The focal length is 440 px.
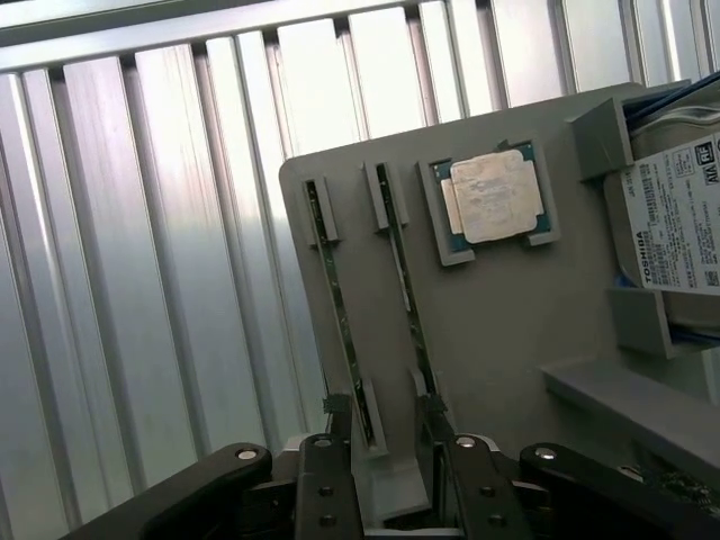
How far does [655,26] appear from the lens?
0.815ft

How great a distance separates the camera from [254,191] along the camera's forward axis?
0.245 metres

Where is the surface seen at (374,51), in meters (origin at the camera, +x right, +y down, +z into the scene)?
(0.008, -0.124, 0.244)

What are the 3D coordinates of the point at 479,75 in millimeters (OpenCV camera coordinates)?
(68, -111, 246)

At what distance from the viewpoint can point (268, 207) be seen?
245 millimetres

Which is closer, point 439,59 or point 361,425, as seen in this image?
point 361,425

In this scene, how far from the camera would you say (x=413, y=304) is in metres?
0.220

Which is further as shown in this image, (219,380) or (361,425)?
(219,380)

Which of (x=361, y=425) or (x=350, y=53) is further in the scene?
(x=350, y=53)

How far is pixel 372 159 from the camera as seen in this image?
0.238 m

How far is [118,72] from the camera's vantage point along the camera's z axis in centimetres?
24.2

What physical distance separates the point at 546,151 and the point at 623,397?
0.131m

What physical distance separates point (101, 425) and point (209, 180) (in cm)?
15.0

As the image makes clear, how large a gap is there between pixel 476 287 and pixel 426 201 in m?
0.054

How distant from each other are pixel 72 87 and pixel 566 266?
0.289m

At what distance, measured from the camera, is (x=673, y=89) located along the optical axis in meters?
0.194

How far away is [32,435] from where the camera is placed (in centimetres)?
24.5

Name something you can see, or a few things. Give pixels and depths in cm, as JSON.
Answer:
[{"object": "ram", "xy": [343, 325], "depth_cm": 23.1}]
